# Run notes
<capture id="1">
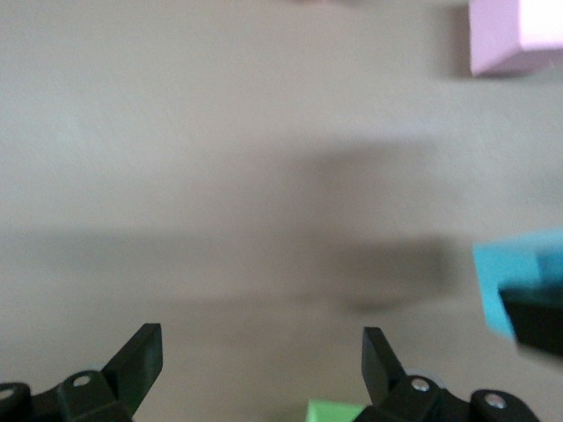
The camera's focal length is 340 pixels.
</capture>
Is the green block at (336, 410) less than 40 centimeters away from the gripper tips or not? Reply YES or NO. YES
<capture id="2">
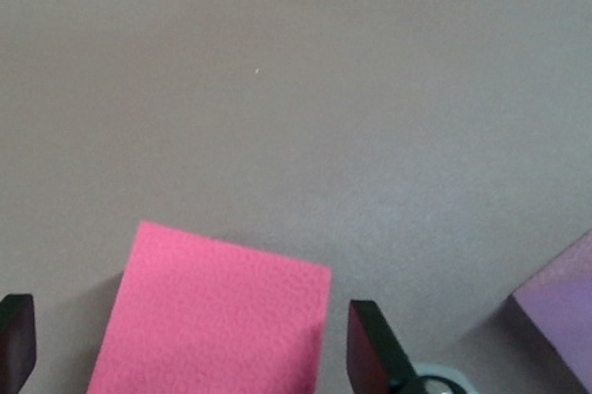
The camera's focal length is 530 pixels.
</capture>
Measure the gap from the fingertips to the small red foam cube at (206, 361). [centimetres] I'd put it at 2.3 centimeters.
